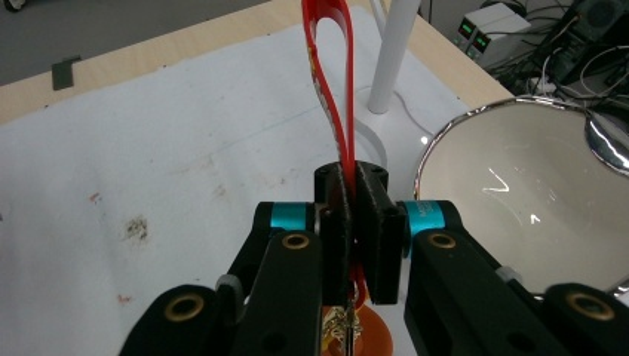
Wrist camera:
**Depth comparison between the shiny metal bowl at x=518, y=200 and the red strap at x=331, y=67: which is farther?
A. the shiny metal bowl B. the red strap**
B.

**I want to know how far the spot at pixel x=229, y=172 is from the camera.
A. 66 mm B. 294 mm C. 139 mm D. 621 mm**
B.

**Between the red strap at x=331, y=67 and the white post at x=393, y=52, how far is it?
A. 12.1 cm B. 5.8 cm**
A.

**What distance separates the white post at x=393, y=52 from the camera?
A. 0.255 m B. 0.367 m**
A.

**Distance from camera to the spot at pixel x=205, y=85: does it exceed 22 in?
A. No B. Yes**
A.

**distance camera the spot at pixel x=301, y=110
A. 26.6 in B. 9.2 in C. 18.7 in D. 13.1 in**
D.

